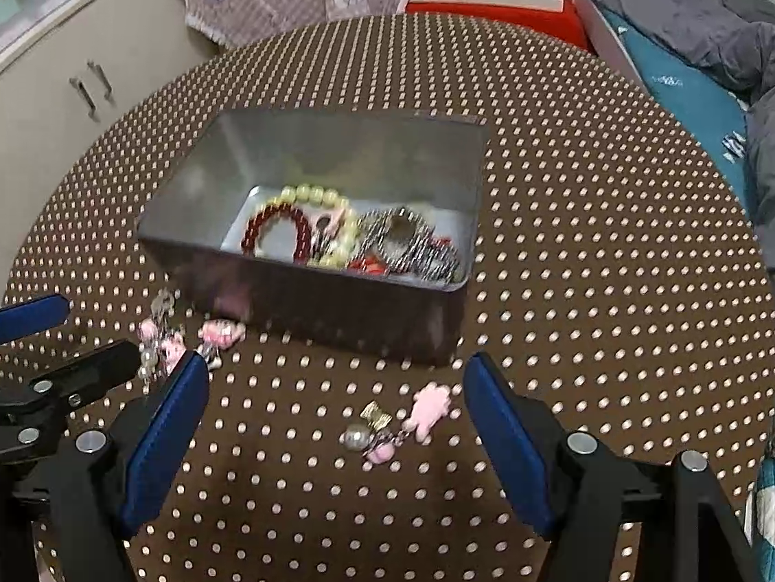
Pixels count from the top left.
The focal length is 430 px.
Does the metal tin surpass 0.2 m in width? nope
